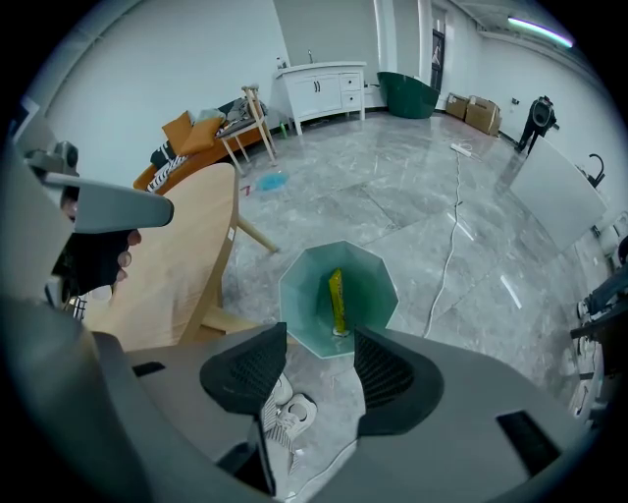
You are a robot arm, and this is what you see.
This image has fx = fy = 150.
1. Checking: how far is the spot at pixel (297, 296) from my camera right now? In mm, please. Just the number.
353
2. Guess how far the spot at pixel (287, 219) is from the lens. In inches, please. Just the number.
30.7
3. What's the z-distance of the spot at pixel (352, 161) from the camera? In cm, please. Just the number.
98.6
